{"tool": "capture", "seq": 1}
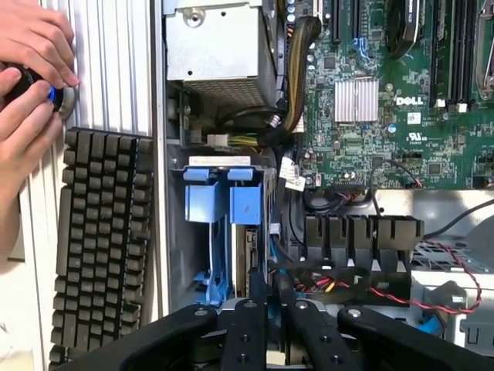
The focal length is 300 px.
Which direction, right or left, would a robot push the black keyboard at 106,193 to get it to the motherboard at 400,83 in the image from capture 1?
right
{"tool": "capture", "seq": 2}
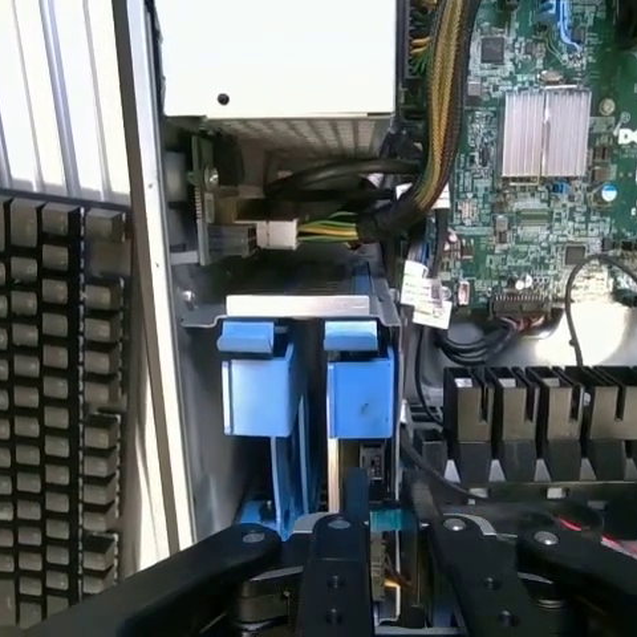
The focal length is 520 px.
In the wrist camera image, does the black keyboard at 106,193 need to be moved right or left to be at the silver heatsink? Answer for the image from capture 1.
right
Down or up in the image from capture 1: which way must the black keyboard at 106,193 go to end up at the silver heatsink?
up
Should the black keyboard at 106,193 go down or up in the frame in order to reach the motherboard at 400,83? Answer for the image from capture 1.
up
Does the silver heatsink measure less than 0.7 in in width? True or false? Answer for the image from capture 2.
false
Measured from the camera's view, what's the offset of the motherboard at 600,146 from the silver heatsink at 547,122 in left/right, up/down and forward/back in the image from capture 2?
right by 1.3 in; down by 0.4 in; forward by 0.4 in
